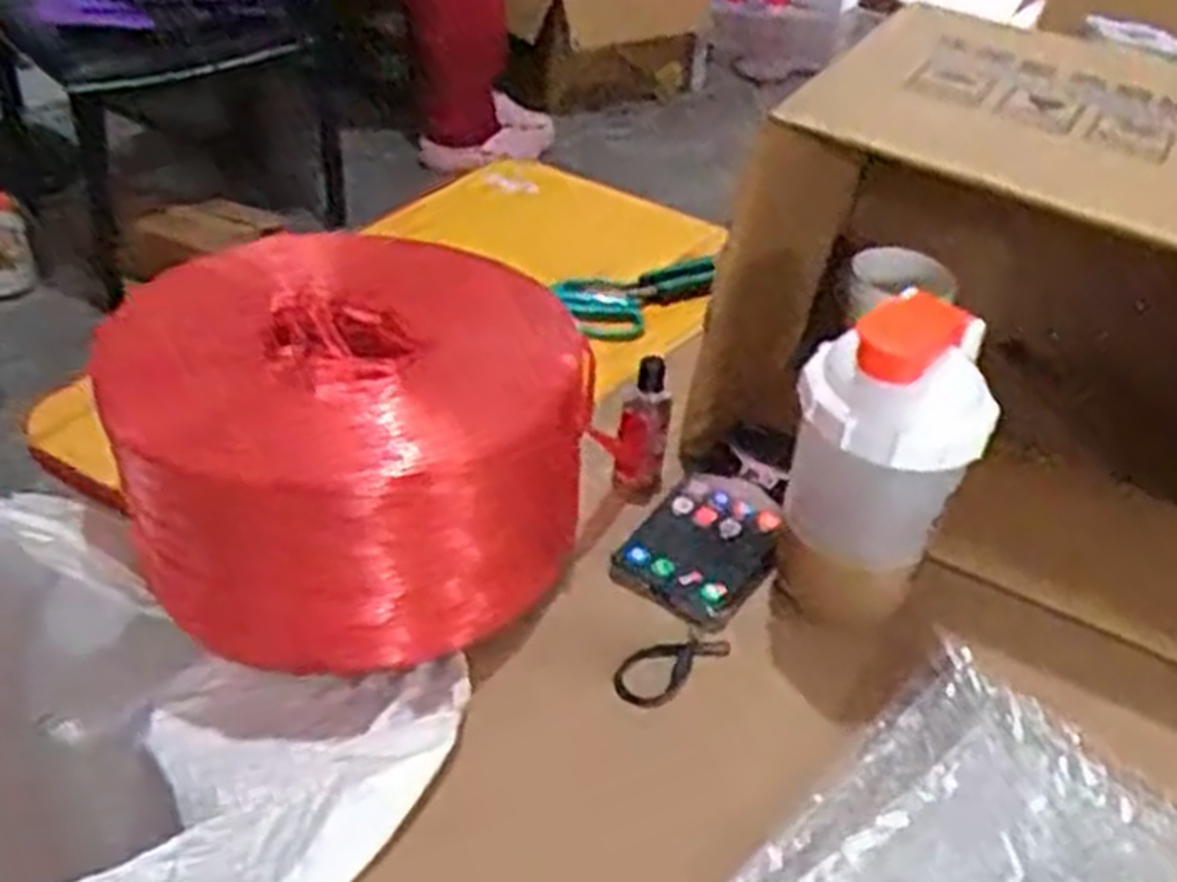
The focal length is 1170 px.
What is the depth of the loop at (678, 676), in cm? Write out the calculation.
Opposite edges: (636, 707), (722, 639)
Physical span ≈ 6.1 cm
Span in the image = sqrt((722 - 636)^2 + (707 - 639)^2) = 110 px
Distance = focal length * physical span / span in the image = 1170 * 6.1 / 110 = 64.9 cm
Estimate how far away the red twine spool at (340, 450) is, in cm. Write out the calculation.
Opposite edges: (96, 401), (594, 401)
Physical span ≈ 28.9 cm
Span in the image = 594 - 96 = 498 px
Distance = focal length * physical span / span in the image = 1170 * 28.9 / 498 = 67.9 cm
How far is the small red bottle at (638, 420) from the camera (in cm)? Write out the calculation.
Opposite edges: (654, 355), (632, 502)
Physical span ≈ 9.6 cm
Span in the image = sqrt((654 - 632)^2 + (502 - 355)^2) = 149 px
Distance = focal length * physical span / span in the image = 1170 * 9.6 / 149 = 75.4 cm
